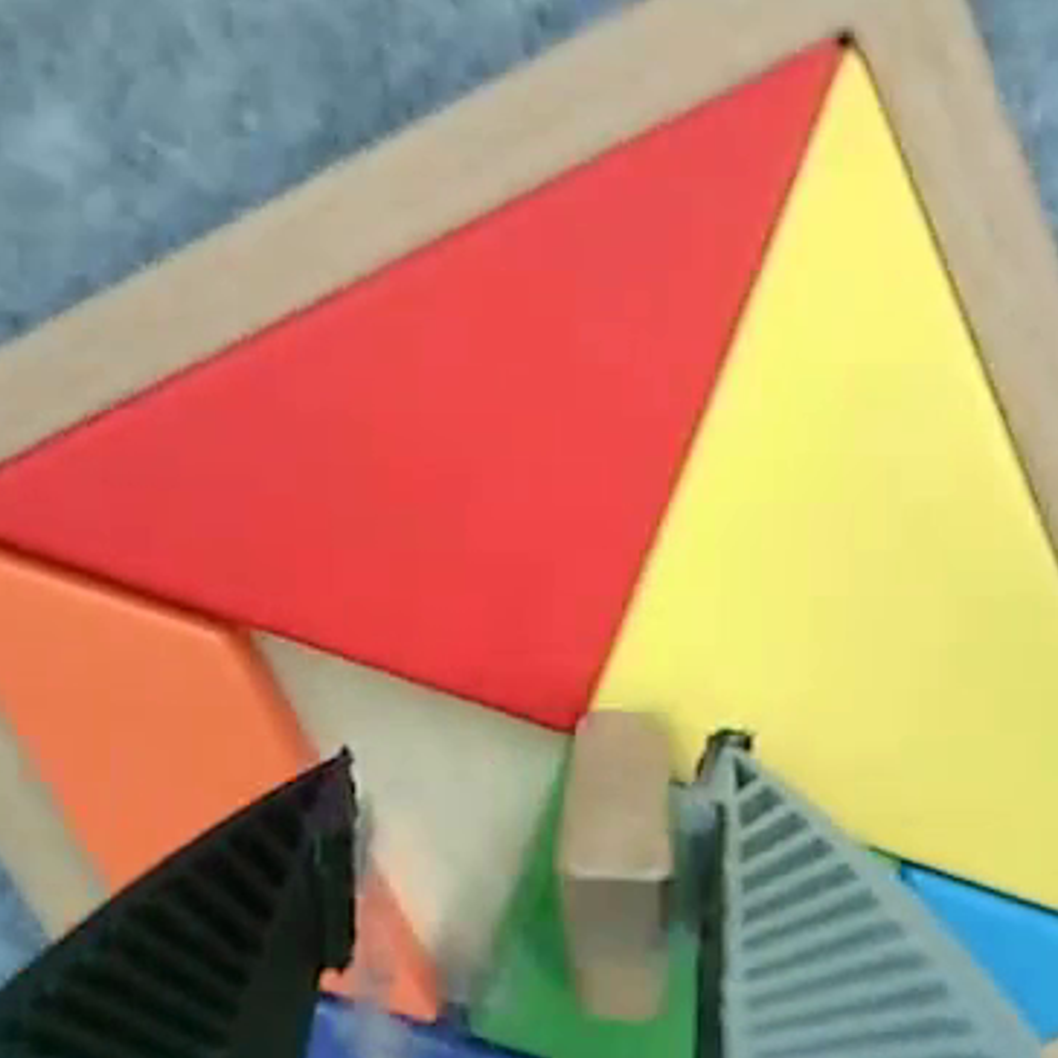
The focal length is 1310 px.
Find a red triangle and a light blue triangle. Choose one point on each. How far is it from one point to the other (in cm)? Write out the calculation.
Red triangle: at (411, 466), depth ≈ 12.8 cm
Light blue triangle: at (1047, 960), depth ≈ 13.6 cm
Offset in the image plane ≈ 8.2 cm
Depth offset = 13.6 - 12.8 = 0.8 cm
Distance = √(offset in the image plane² + depth offset²) = √(8.2² + 0.8²) = 8.2 cm
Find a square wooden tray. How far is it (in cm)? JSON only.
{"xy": [382, 231], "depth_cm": 12.3}
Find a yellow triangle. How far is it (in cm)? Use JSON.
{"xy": [873, 542], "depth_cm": 12.7}
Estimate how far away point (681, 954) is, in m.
0.138
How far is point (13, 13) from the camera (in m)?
0.128
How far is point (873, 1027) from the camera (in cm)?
8.9
